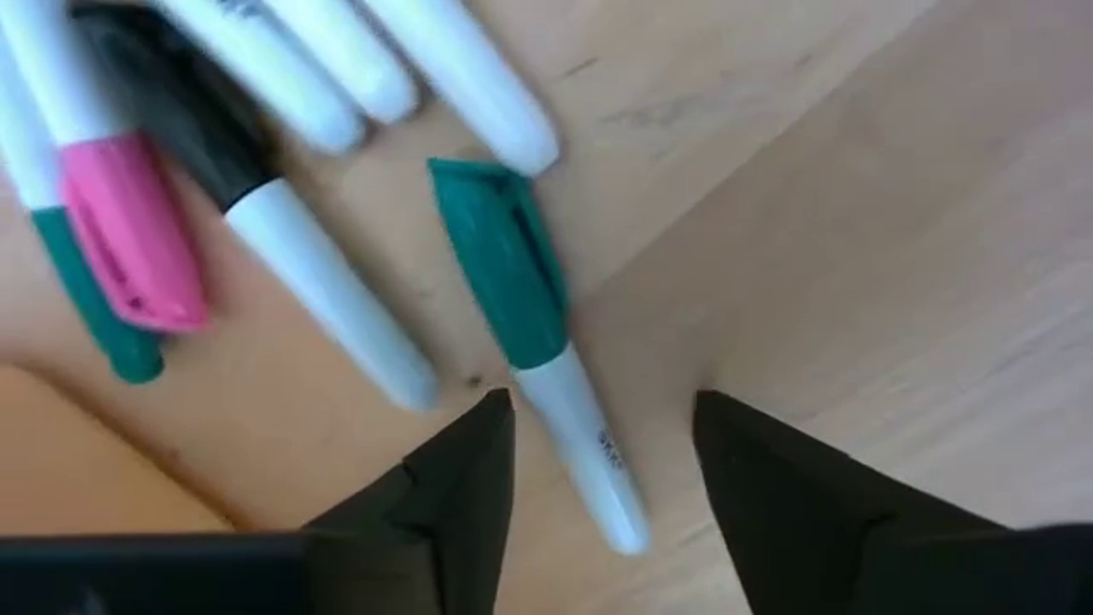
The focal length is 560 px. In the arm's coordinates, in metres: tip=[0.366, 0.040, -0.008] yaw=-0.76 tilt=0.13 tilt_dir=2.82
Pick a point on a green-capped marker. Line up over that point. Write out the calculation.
Green-capped marker: at (543, 349)
Going straight down, the gripper lands at: (602, 409)
Offset right in the image ~ -0.010 m
Offset up in the image ~ 0.017 m
Image right, in the arm's axes = (cos(yaw), sin(yaw)) = (cos(-0.76), sin(-0.76)) = (0.725, -0.689)
Image up, in the arm's axes = (-sin(yaw), cos(yaw)) = (0.689, 0.725)
Move = offset right * image right + offset up * image up = -0.010 * (0.725, -0.689) + 0.017 * (0.689, 0.725) = (0.004, 0.019) m
Goal = tip + move = (0.366, 0.040) + (0.004, 0.019) = (0.370, 0.059) m
Distance to move = sqrt(0.004**2 + 0.019**2) = 0.019 m
Lined up before the move (within 0.02 m)? 0.019 < 0.02, so yes
